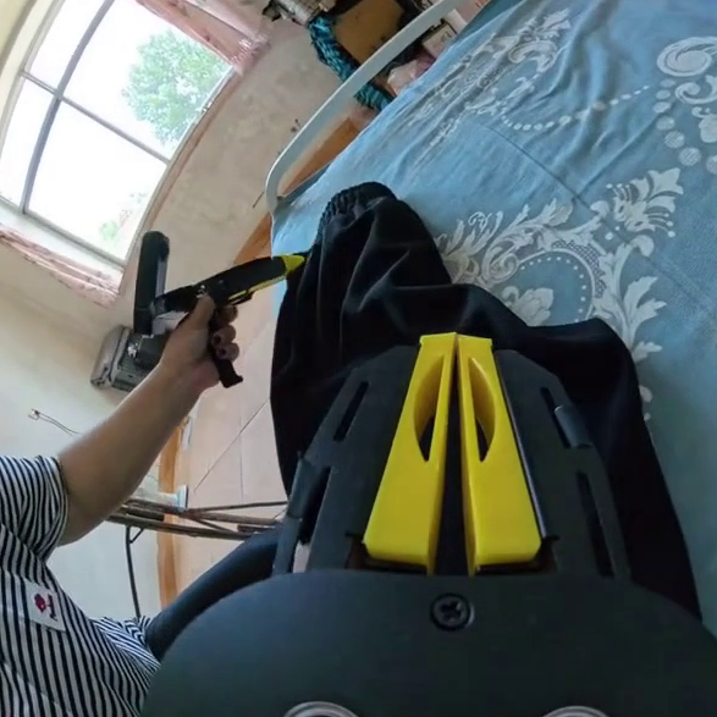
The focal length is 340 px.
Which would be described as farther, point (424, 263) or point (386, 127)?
point (386, 127)

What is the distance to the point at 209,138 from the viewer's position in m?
2.840

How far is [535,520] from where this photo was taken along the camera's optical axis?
59mm

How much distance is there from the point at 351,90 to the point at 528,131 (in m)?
0.584

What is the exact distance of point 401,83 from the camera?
1.893m

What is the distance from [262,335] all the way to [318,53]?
8.040 ft

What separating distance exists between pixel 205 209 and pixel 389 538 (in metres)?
4.011

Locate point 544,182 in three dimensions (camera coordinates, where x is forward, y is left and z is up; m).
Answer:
(0.310, -0.194, 0.197)

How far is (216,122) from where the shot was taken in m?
2.745

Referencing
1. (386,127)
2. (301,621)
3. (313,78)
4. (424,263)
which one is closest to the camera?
(301,621)

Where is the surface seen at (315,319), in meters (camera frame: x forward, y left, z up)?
(0.464, 0.058, 0.051)

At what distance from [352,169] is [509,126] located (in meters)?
0.419

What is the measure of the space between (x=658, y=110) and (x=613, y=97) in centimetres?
7.2

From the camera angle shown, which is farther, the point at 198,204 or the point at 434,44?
the point at 198,204

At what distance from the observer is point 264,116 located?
279.8cm

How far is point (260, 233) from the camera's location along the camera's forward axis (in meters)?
3.660

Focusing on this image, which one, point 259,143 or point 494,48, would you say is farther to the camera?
point 259,143

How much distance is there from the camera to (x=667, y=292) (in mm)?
185

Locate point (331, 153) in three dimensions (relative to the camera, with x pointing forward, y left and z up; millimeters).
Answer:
(2985, 349, 1923)

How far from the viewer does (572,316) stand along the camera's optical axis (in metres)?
0.245

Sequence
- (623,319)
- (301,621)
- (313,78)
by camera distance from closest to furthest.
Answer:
(301,621) → (623,319) → (313,78)

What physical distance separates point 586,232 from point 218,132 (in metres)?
3.626

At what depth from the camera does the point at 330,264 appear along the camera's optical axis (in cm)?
44.1
